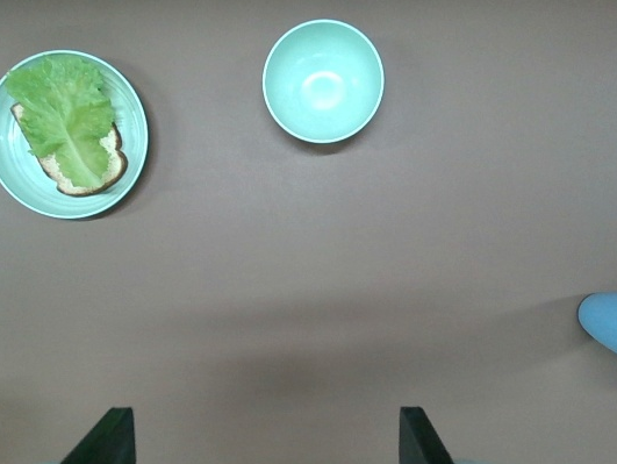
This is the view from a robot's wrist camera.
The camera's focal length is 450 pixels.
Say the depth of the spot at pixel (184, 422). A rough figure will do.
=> about 0.57 m
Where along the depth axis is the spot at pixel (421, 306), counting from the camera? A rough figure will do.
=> about 0.57 m
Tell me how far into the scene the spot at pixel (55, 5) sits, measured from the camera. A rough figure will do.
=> about 0.55 m
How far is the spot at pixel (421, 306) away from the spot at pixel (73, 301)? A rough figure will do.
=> about 0.44 m
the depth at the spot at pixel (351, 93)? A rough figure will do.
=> about 0.54 m
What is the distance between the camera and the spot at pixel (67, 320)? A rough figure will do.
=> about 0.57 m
